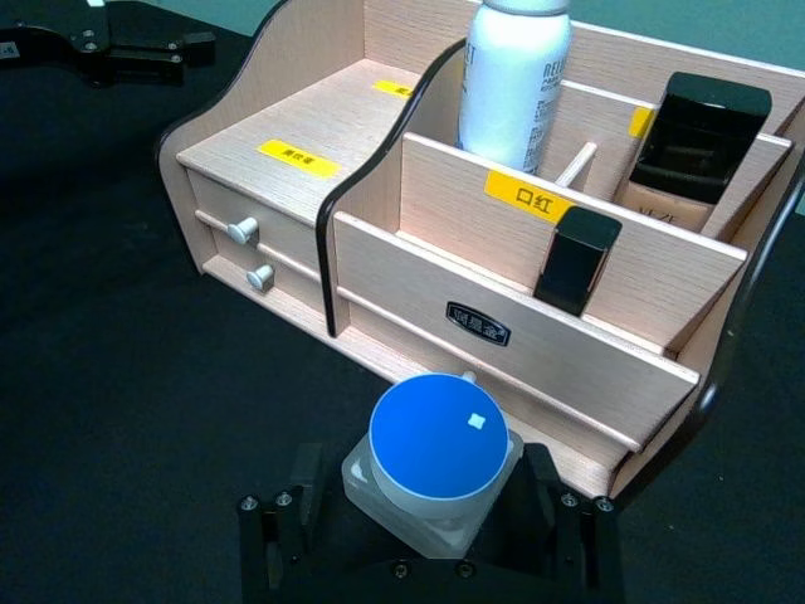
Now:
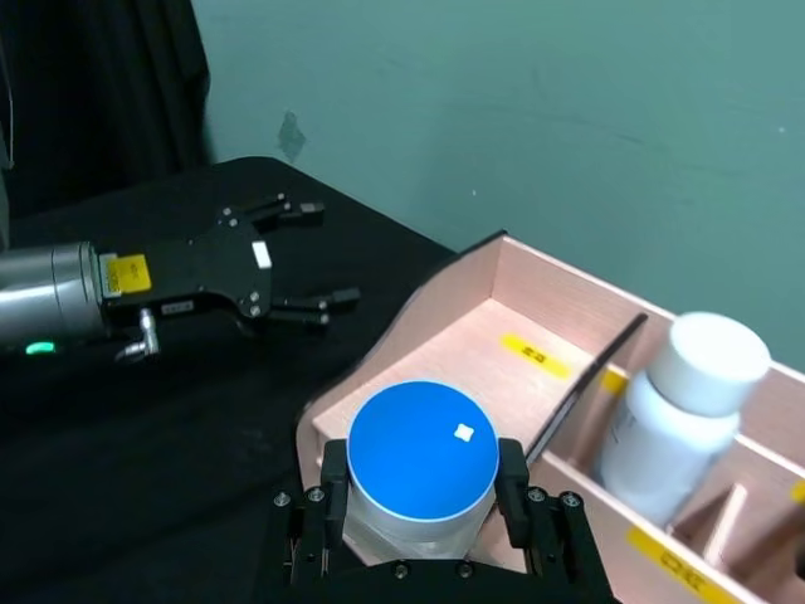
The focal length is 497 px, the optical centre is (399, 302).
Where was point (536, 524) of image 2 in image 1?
on the gripper
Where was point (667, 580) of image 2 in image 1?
[524, 218]
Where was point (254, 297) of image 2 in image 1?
[88, 34]
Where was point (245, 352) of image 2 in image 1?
[123, 165]
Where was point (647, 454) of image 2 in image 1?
[489, 83]
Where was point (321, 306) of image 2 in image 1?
[170, 47]
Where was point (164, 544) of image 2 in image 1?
[50, 320]
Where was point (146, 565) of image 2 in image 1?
[33, 338]
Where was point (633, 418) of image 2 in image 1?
[473, 48]
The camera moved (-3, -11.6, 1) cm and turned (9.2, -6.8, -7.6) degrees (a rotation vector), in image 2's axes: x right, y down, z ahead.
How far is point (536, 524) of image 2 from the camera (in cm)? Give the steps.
In image 1: it moves with the camera, so can't triangulate
Depth by eye ≈ 13.2 cm
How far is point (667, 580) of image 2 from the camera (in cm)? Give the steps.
In image 1: (524, 218)
Lens distortion: small
Corrected for the turn = (524, 218) rotated by (-9.2, 6.8, 7.6) degrees = (592, 318)
Shift in y = 318 − 580 = -262 px
Pixels from centre = 318 − 302 = 16 px
Depth = (focal length × move down − pixels from centre × move ahead) ÷ shift = (497 × (-11.6) − 16 × 1) ÷ (-262) = (-5765.2 − 16) ÷ (-262) = -5781.2 ÷ (-262) = 22.1 cm
